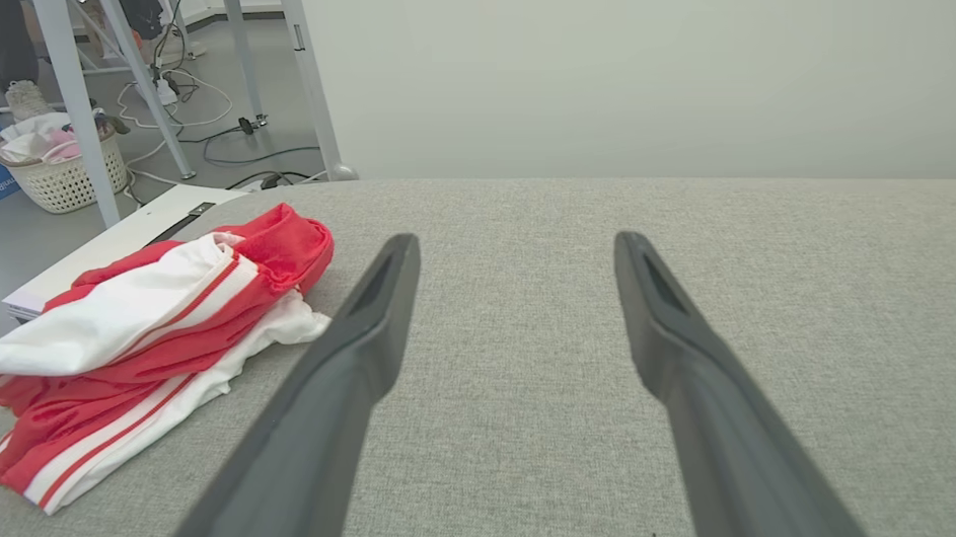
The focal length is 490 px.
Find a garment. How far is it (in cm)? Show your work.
Location: (143, 343)
Edge pixels: (14, 424), (333, 246)
Size in the image = sqrt((333 - 14)^2 + (424 - 246)^2) = 365 px
Actual size: about 18.1 cm
Distance = focal length * actual size / size in the image = 490 * 18.1 / 365 = 24.3 cm
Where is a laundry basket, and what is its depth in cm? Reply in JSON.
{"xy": [62, 172], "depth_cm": 110.3}
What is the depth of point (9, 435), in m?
0.254
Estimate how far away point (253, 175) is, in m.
1.212
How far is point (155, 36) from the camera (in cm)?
210.5
